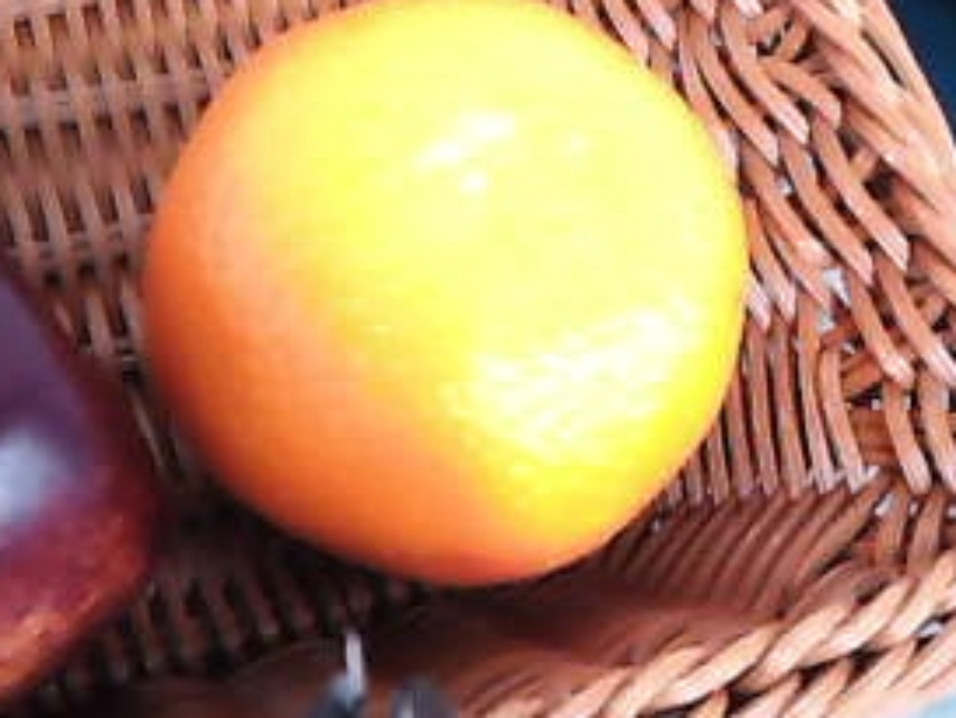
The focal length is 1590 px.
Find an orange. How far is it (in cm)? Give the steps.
Position in the image: (442, 267)
Edges: (188, 151), (714, 414)
Apparent span = sqrt((714 - 188)^2 + (414 - 151)^2) = 588 px
Real span ≈ 7.2 cm
Depth = focal length * real span / apparent span = 1590 * 7.2 / 588 = 19.5 cm
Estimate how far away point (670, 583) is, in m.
0.214
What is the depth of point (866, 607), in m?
0.184
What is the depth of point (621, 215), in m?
0.185
